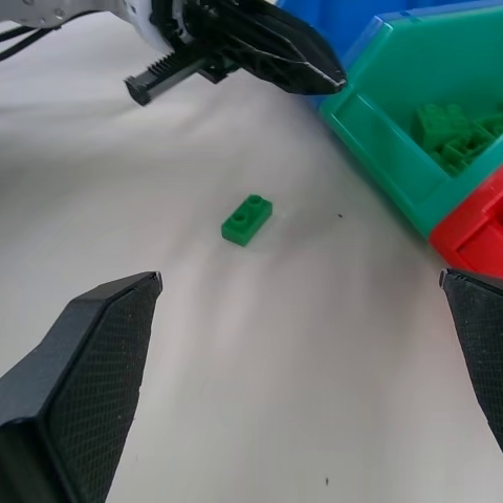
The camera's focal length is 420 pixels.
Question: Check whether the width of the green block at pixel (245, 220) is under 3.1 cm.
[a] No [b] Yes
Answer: b

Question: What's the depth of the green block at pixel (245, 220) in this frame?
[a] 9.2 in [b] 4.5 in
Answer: a

